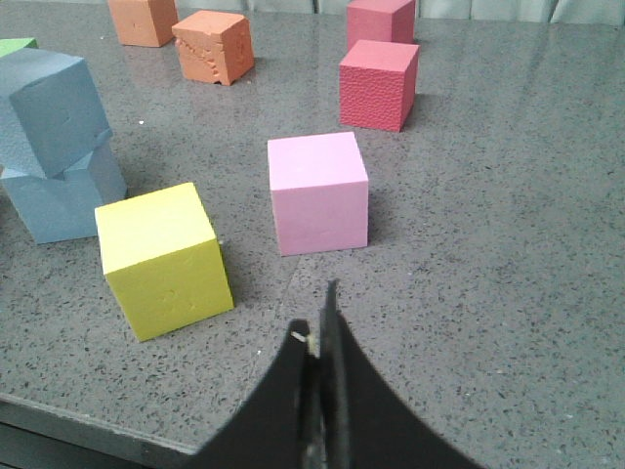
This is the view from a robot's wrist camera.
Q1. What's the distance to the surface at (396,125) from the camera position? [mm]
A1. Estimated at 451 mm.

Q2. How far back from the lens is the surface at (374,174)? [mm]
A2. Around 407 mm.

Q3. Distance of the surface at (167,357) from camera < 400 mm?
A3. Yes

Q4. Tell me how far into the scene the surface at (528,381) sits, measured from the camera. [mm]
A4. The surface at (528,381) sits about 259 mm away.

